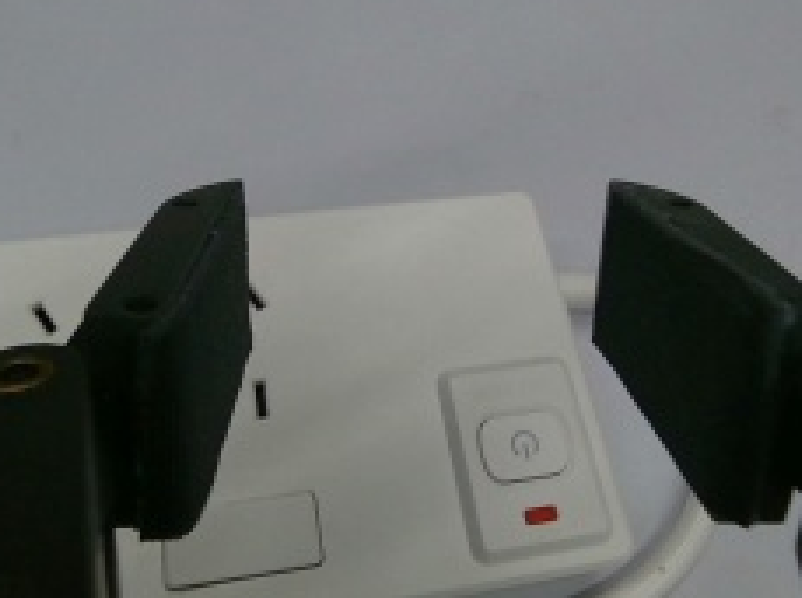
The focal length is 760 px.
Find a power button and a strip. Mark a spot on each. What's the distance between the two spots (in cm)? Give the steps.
Power button: pixel (527, 445), depth ≈ 15.3 cm
Strip: pixel (365, 340), depth ≈ 16.2 cm
Gap in the image plane ≈ 3.8 cm
Depth gap = 16.2 − 15.3 = 0.9 cm
Straight-line distance = √(gap in the image plane² + depth gap²) = √(3.8² + 0.9²) = 3.9 cm
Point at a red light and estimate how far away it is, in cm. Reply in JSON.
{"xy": [537, 519], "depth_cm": 14.7}
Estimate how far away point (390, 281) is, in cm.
16.8
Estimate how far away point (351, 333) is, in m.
0.162
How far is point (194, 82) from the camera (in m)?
0.218
